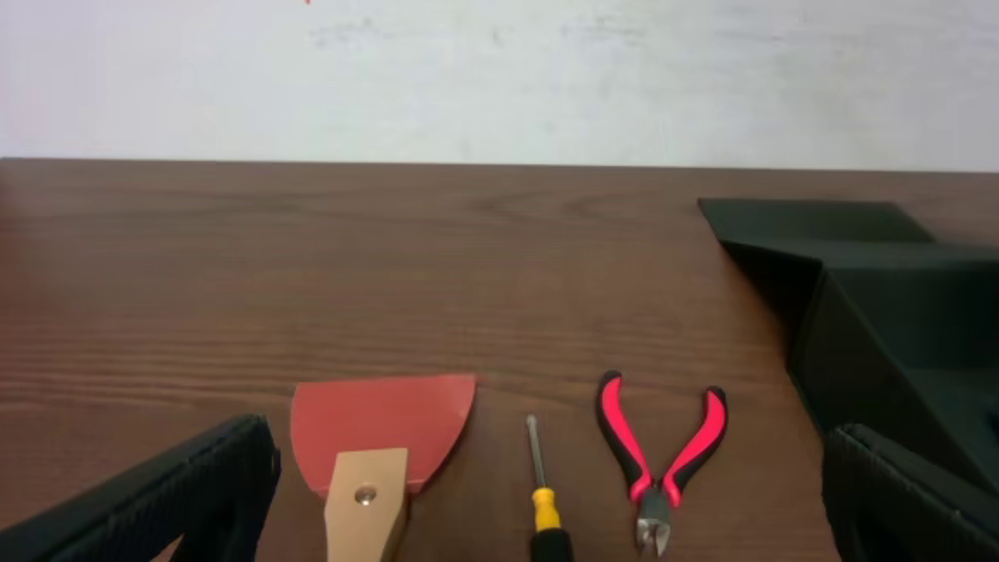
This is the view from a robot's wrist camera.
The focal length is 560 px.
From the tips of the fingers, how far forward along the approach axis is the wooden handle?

0.109 m.

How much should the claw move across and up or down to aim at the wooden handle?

0.085 m to the left, then 0.143 m down.

